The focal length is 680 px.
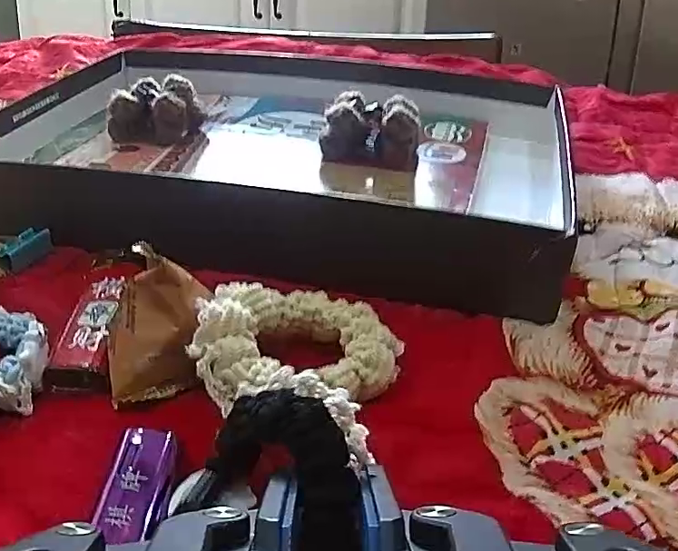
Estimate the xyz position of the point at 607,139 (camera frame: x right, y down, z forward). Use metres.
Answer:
(0.185, -0.096, 0.437)

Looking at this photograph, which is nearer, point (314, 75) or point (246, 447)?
point (246, 447)

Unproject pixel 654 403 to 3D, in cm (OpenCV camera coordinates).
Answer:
(11.1, 4.4, 21.6)

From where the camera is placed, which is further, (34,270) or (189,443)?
(34,270)

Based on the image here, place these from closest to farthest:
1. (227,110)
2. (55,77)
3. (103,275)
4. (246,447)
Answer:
1. (246,447)
2. (103,275)
3. (227,110)
4. (55,77)

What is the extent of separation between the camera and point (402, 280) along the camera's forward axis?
263 millimetres

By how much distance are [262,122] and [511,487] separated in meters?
0.303

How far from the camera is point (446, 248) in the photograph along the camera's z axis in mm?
251

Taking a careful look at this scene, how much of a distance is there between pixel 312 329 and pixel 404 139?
164 millimetres

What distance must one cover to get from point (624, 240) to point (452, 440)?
0.174 metres

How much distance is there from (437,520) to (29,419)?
0.160m

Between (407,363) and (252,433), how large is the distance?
107mm

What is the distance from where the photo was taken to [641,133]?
464mm

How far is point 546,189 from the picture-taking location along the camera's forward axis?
0.338 meters

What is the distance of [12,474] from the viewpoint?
18.3 cm

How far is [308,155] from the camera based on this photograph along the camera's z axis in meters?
0.383

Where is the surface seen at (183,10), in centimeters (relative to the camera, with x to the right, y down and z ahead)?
(-44.6, -77.5, 182.7)

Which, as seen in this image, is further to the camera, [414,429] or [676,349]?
[676,349]

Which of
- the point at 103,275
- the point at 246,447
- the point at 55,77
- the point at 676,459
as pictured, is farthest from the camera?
the point at 55,77

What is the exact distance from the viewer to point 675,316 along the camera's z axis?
0.843 feet

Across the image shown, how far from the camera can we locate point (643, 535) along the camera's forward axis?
0.550 feet

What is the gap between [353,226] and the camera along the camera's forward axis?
0.257 m

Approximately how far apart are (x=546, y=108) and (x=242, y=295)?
0.931 ft
